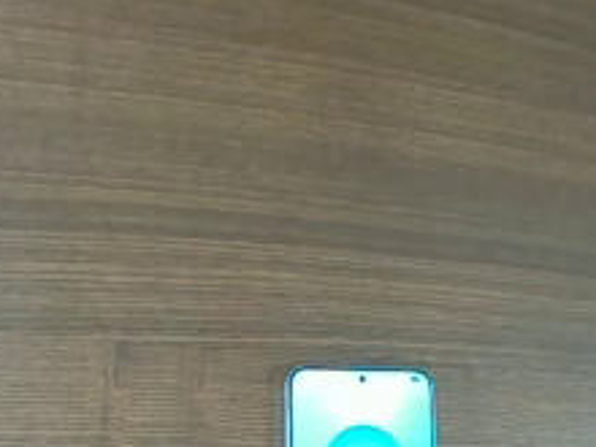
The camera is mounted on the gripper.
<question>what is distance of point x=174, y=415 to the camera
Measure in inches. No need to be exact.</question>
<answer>About 15 inches.</answer>
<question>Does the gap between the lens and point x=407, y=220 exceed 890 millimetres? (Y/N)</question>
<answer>N.</answer>
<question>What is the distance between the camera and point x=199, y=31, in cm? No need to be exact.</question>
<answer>About 43 centimetres.</answer>
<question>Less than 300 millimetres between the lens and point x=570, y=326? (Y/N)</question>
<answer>N.</answer>
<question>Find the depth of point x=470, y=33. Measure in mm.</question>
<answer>About 476 millimetres.</answer>
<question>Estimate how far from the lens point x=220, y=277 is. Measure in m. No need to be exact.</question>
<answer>About 0.39 metres.</answer>
